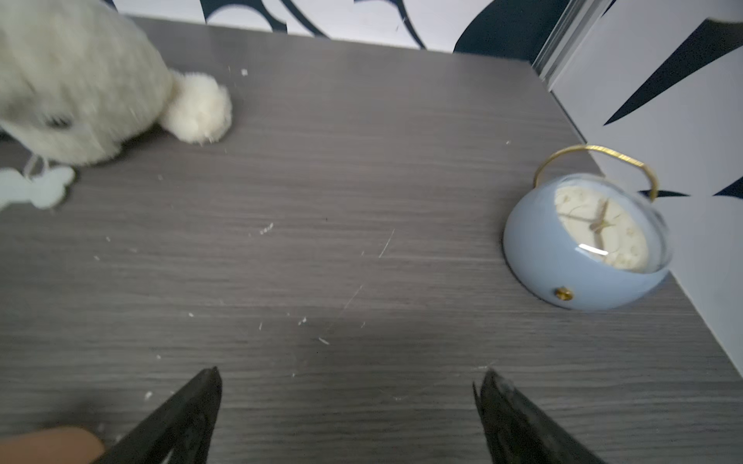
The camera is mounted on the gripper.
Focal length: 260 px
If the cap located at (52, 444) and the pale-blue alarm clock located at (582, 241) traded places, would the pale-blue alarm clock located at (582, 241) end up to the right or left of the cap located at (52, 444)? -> left
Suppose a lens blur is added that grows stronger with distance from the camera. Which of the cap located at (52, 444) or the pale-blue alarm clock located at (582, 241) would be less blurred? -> the cap
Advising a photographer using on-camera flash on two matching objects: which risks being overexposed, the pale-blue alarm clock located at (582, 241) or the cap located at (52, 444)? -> the cap
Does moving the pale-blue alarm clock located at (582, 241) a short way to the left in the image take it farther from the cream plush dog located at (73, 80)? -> no
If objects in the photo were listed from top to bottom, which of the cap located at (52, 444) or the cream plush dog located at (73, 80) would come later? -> the cap
